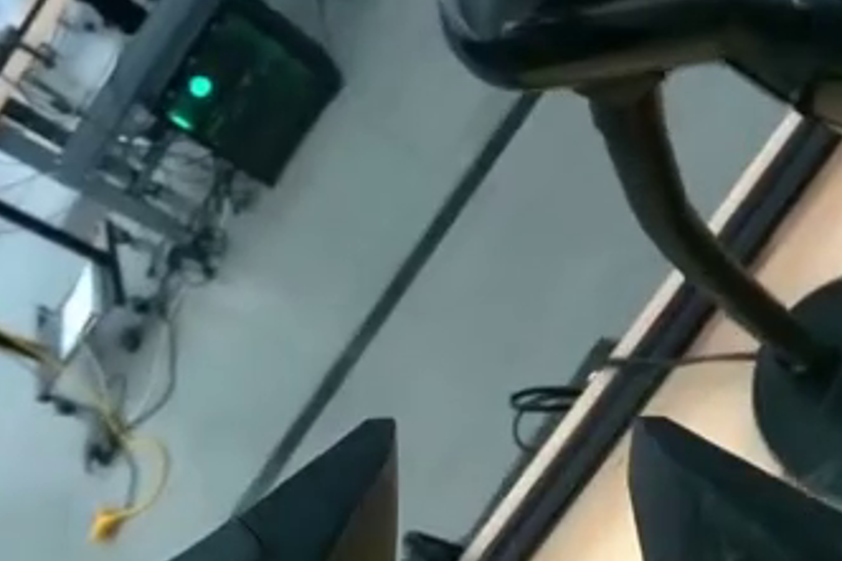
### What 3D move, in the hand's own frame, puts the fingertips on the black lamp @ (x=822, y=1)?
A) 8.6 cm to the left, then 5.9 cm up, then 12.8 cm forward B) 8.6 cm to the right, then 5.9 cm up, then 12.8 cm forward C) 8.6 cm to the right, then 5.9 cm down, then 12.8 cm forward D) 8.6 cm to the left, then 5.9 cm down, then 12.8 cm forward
B)

